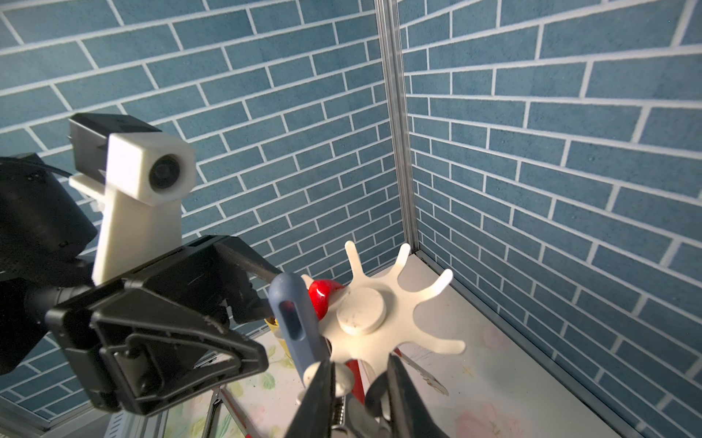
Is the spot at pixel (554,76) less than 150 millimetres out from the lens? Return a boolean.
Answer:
false
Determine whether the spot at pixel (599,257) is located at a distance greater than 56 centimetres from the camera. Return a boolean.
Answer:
false
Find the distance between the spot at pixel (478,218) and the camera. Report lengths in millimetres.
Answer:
523 millimetres
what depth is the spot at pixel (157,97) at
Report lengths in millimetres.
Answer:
425 millimetres
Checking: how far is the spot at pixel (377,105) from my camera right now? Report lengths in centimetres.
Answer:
59.7 centimetres
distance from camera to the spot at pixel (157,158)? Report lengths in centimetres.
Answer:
12.6 centimetres
